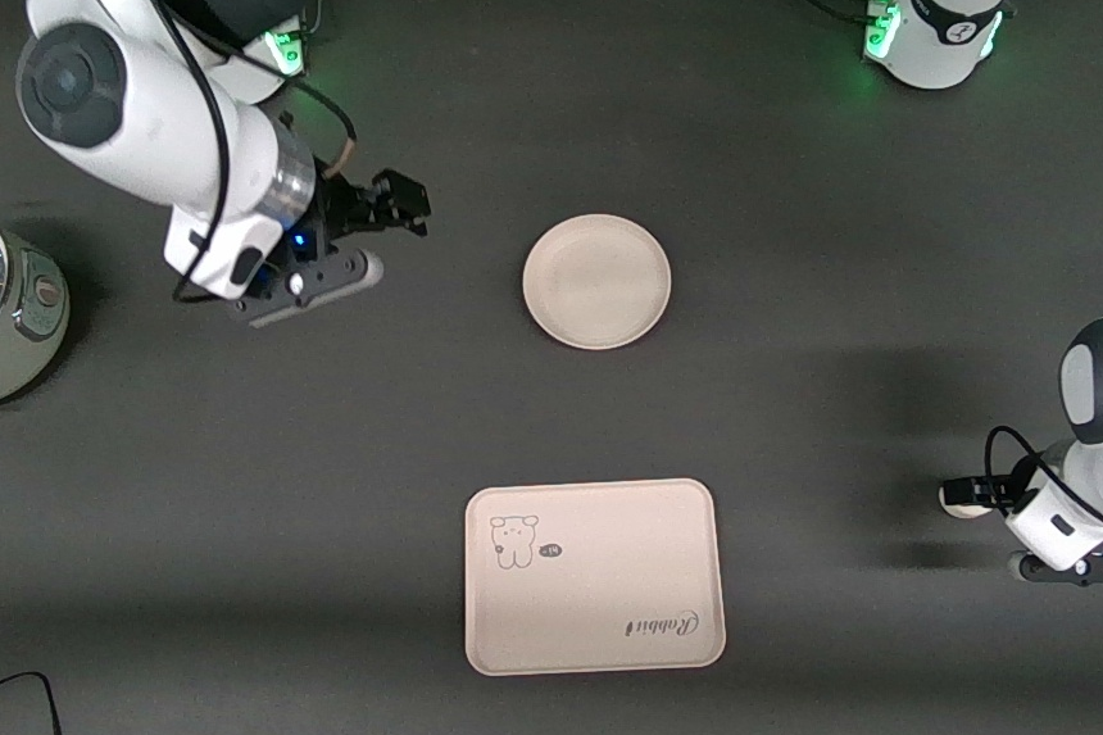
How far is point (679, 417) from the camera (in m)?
1.070
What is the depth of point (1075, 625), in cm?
96.0
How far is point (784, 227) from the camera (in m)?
1.157
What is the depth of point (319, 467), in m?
1.067
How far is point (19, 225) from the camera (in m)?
1.215
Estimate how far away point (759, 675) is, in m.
0.960
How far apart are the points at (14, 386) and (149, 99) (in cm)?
85.0
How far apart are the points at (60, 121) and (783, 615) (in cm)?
87.0
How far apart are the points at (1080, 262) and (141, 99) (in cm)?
113.3
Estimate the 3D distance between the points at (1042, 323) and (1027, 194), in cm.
19.3
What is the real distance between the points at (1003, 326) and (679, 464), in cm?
46.5
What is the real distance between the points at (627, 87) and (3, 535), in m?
1.032
